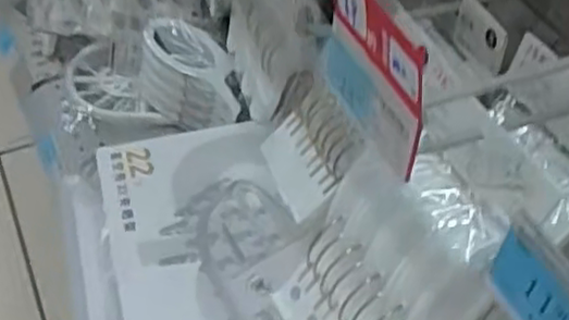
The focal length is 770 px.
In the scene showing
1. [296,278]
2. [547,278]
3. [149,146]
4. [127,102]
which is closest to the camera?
[547,278]

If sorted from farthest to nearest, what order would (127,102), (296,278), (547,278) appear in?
(127,102)
(296,278)
(547,278)

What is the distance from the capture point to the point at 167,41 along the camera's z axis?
0.901 m

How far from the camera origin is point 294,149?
1.909 ft

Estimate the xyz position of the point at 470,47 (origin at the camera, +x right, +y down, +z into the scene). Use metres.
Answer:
(0.125, -0.076, 0.527)

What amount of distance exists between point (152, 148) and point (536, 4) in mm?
441

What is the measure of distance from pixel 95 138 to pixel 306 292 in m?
0.489

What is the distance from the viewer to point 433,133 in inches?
18.28

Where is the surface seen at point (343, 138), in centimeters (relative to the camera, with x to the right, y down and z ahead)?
(4.0, -1.4, 53.3)

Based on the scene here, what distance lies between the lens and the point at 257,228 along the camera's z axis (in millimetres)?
763

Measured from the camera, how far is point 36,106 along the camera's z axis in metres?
0.989

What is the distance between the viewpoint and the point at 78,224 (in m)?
0.802

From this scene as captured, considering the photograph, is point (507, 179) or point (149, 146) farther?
point (149, 146)

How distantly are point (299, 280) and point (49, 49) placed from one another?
0.648 metres

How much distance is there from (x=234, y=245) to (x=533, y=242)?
507 millimetres

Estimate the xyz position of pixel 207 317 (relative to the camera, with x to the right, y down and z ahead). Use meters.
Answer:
(-0.071, 0.144, 0.701)

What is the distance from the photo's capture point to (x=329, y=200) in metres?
0.531

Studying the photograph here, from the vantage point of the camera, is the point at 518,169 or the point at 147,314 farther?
the point at 147,314

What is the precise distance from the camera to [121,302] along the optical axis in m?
0.715

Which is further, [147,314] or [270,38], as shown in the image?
[147,314]

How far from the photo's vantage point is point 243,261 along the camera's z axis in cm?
74.4

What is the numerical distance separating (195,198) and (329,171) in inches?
10.78

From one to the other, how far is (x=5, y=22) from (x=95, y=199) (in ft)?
1.442
